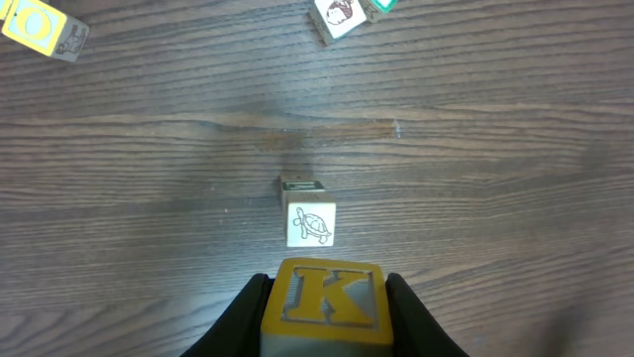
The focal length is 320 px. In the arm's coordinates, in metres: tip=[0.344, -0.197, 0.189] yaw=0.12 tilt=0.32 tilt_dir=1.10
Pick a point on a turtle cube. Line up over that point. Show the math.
Turtle cube: pixel (311, 206)
Spot straight below the gripper: (314, 293)
Offset right in the image ≈ 0.017 m
Offset up in the image ≈ -0.004 m
Image right, in the arm's axes = (cos(yaw), sin(yaw)) = (cos(0.12), sin(0.12)) = (0.993, 0.120)
Image up, in the arm's axes = (-sin(yaw), cos(yaw)) = (-0.120, 0.993)
Move = offset right × image right + offset up × image up = 0.017 × (0.993, 0.120) + (-0.004) × (-0.120, 0.993) = (0.017, -0.002) m
Target = tip + move = (0.344, -0.197) + (0.017, -0.002) = (0.361, -0.199) m
Distance to move = √(0.017² + (-0.002)²) = 0.017 m
Lined up before moving (within 0.02 m)? 0.017 < 0.02, so yes
